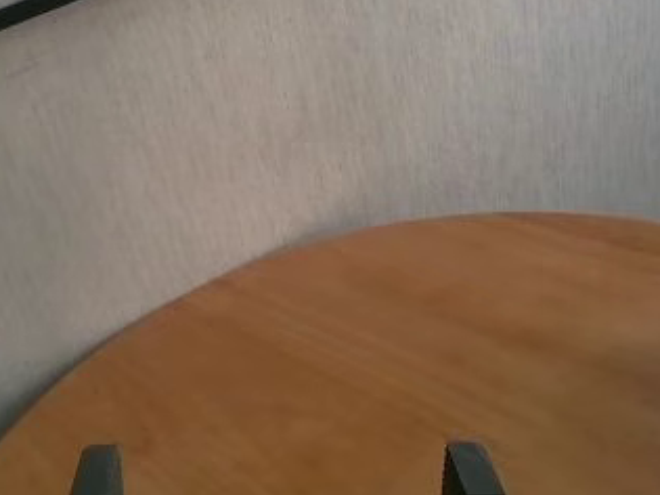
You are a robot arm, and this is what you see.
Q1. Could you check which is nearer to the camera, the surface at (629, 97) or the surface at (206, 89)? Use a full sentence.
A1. Of the surface at (629, 97) and the surface at (206, 89), the one in front from the camera's view is the surface at (206, 89).

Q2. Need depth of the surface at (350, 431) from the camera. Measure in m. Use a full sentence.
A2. From where the picture was taken, the surface at (350, 431) is about 0.476 m away.

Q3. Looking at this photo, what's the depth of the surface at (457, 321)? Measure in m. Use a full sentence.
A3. As far as I can tell, the surface at (457, 321) is 0.534 m from the camera.

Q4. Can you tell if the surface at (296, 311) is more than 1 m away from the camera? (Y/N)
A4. N

